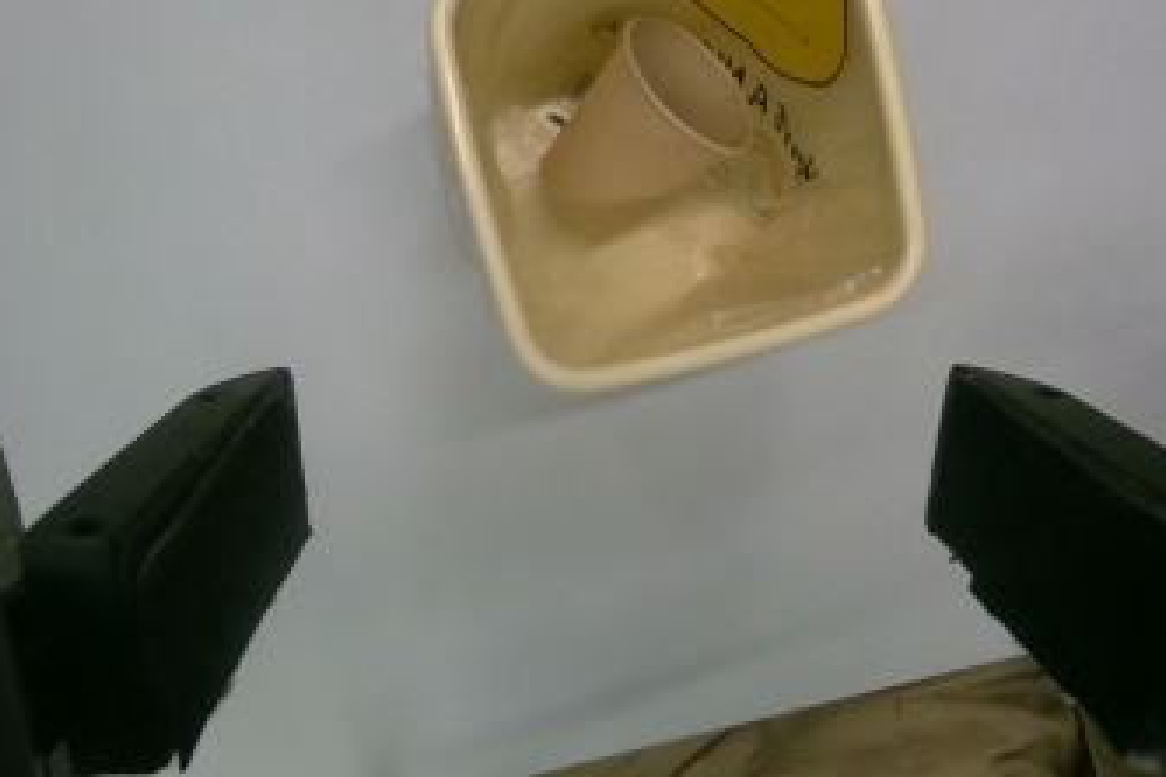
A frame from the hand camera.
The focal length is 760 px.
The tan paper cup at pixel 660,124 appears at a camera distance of 30.4 cm.
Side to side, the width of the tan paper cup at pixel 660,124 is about 6.2 cm.
